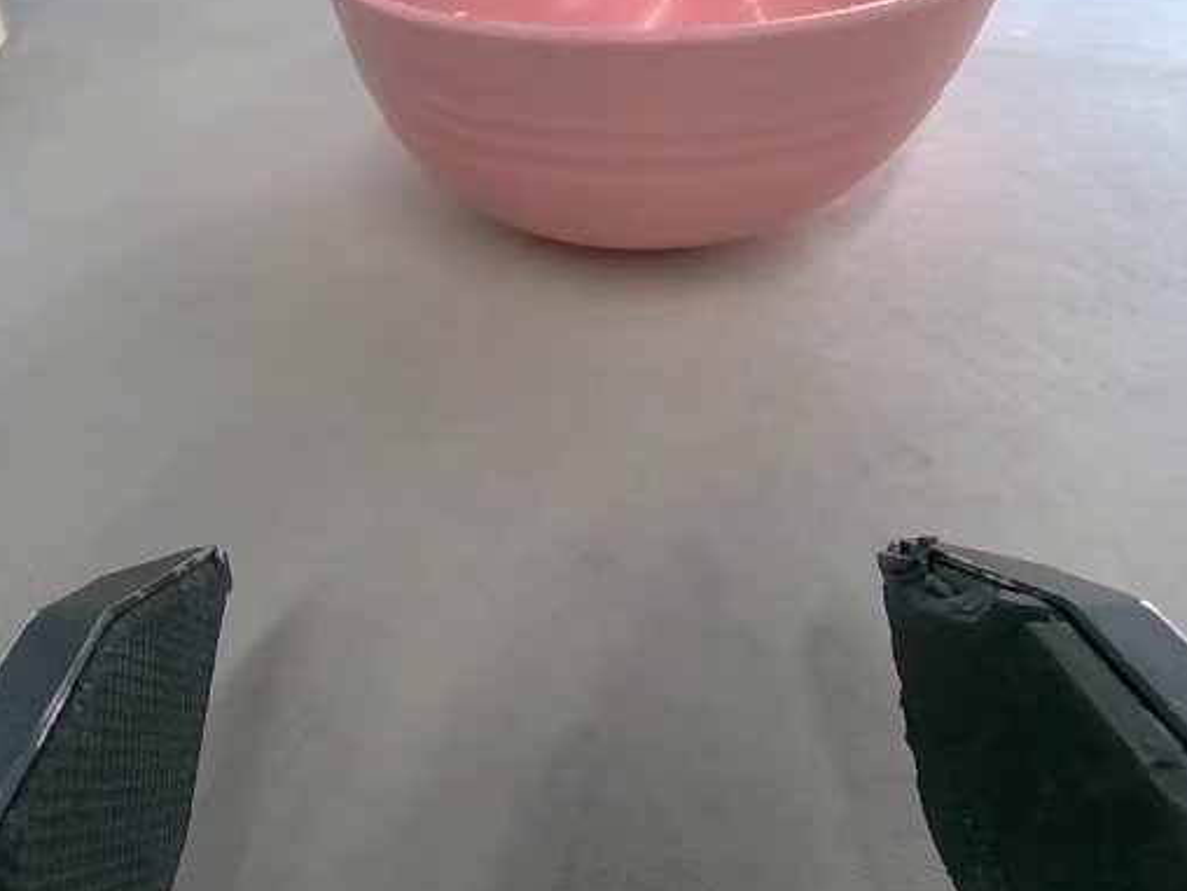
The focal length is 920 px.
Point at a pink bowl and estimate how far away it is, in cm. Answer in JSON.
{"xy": [613, 97], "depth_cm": 14.8}
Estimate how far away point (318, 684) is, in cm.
11.9
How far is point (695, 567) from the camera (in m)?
0.129
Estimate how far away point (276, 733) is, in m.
0.115
